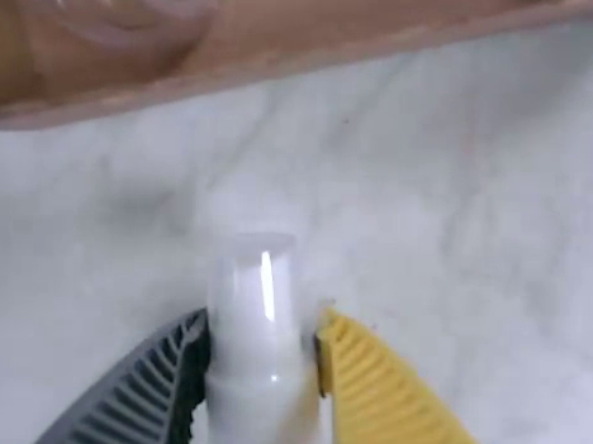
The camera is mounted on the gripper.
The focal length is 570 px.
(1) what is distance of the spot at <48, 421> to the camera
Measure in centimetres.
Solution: Roughly 14.7 centimetres.
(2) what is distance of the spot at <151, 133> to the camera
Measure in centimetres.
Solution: Roughly 14.5 centimetres.
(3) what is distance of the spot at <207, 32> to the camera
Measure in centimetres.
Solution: Roughly 14.1 centimetres.
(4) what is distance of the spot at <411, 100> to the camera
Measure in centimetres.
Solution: Roughly 15.2 centimetres.
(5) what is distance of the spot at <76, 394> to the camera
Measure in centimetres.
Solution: Roughly 14.7 centimetres.
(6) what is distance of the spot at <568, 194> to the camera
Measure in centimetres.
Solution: Roughly 15.9 centimetres.
